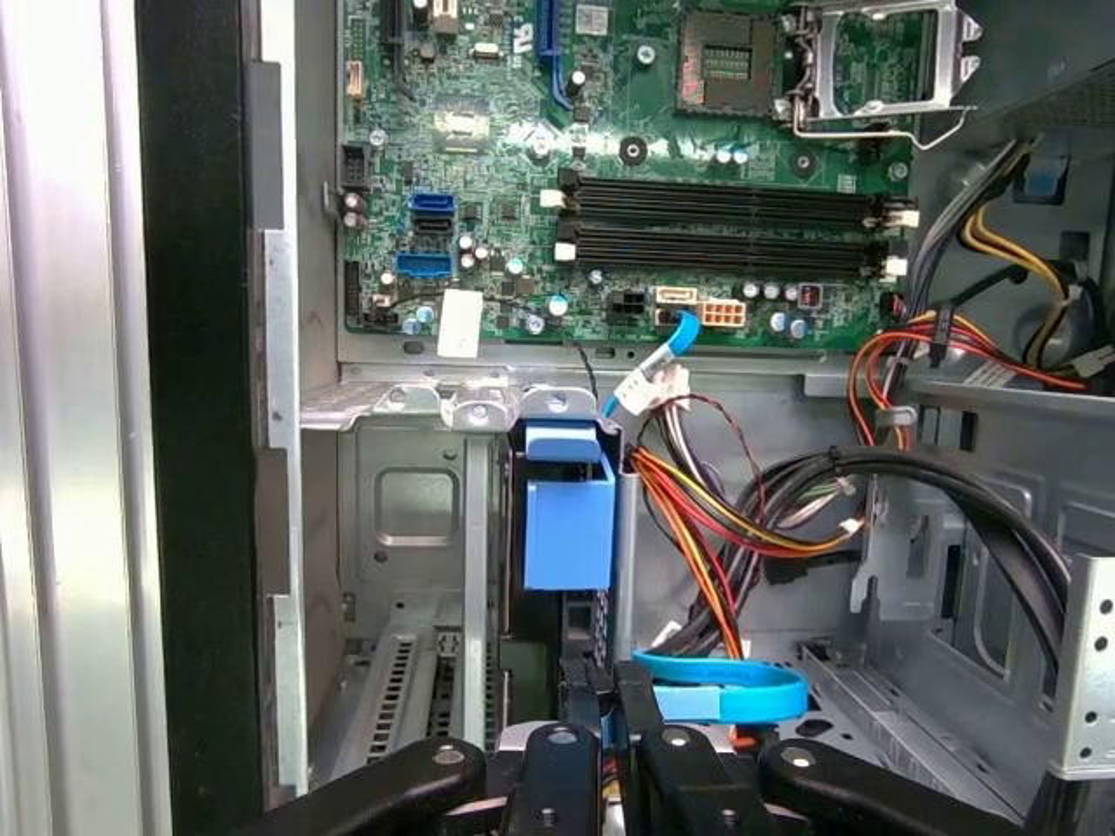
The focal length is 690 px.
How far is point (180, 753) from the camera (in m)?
0.142
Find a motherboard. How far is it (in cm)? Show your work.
Position in the image: (589, 164)
Edge pixels: (338, 164), (908, 177)
Span in pixels = √((908 - 338)² + (177 - 164)²) = 570 px
Physical span ≈ 24.2 cm
Depth = focal length · physical span / span in pixels = 690 · 24.2 / 570 = 29.3 cm
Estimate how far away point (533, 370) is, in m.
0.302
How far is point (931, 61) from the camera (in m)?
0.280
